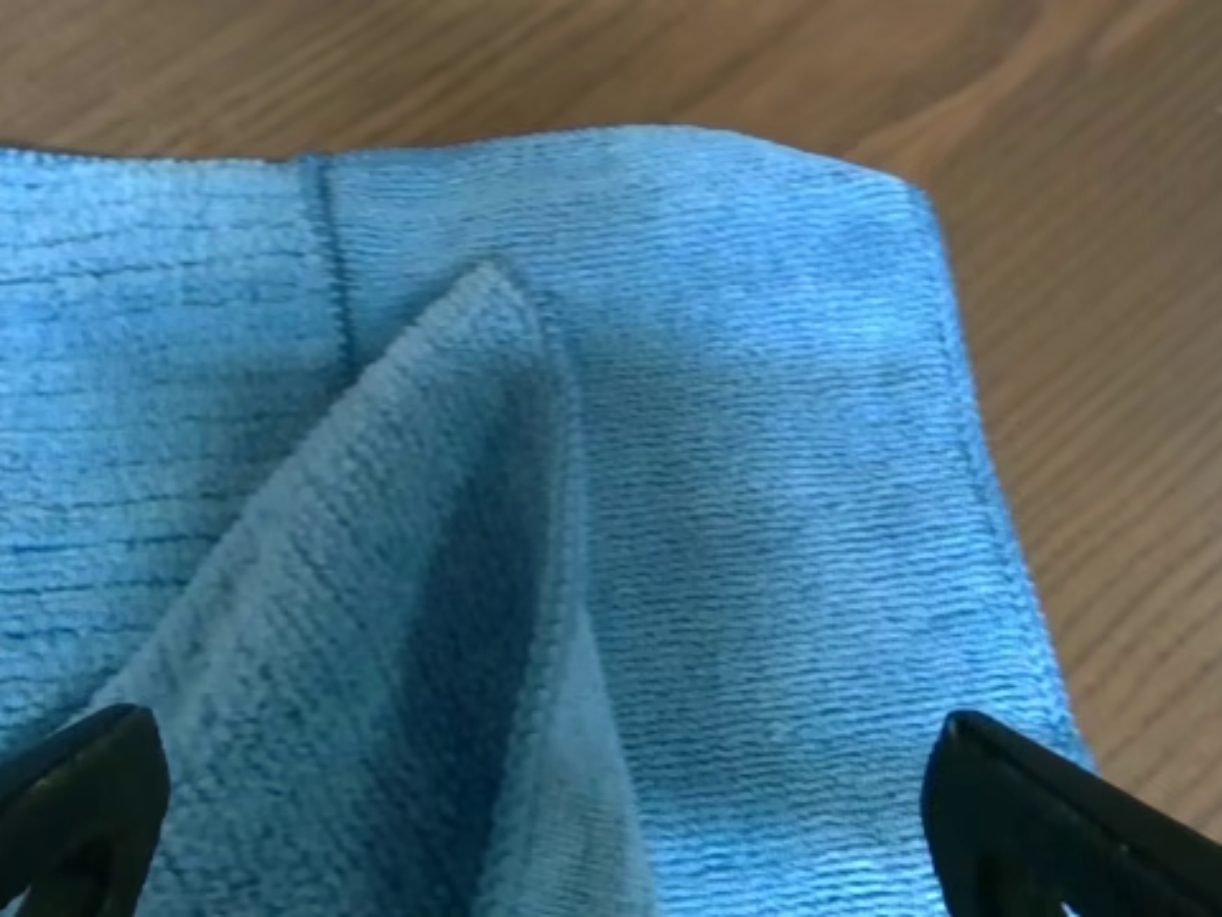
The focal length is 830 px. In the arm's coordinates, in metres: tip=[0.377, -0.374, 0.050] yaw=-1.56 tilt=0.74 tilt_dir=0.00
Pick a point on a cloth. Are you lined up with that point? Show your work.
Cloth: pixel (421, 459)
Spot straight below the gripper: (531, 738)
Error right in the image ≈ -0.019 m
Error up in the image ≈ 0.044 m
Image right, in the arm's axes = (cos(yaw), sin(yaw)) = (cos(-1.56), sin(-1.56)) = (0.011, -1.000)
Image up, in the arm's axes = (-sin(yaw), cos(yaw)) = (1.000, 0.011)
Move = error right × image right + error up × image up = -0.019 × (0.011, -1.000) + 0.044 × (1.000, 0.011) = (0.044, 0.019) m
New position = tip + move = (0.377, -0.374) + (0.044, 0.019) = (0.421, -0.355) m
Distance to move = √(0.044² + 0.019²) = 0.048 m
Lined up (within 0.02 m)? 0.048 ≥ 0.02, so no
